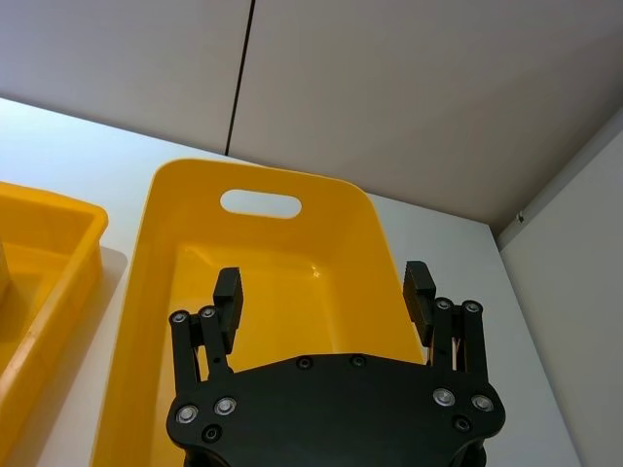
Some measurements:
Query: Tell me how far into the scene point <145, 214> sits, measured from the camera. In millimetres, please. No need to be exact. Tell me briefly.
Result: 272mm, roughly.
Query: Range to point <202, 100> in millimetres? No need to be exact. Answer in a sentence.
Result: Point <202, 100> sits about 458mm away.
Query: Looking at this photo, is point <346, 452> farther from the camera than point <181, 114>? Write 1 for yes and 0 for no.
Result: 0
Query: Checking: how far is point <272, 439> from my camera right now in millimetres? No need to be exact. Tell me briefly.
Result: Roughly 98mm.
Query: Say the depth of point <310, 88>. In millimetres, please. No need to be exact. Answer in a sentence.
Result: Its depth is about 437mm.
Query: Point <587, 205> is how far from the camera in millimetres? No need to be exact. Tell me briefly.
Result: Close to 475mm.
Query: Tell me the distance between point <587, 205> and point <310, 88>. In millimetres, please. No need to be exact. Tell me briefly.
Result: About 374mm.
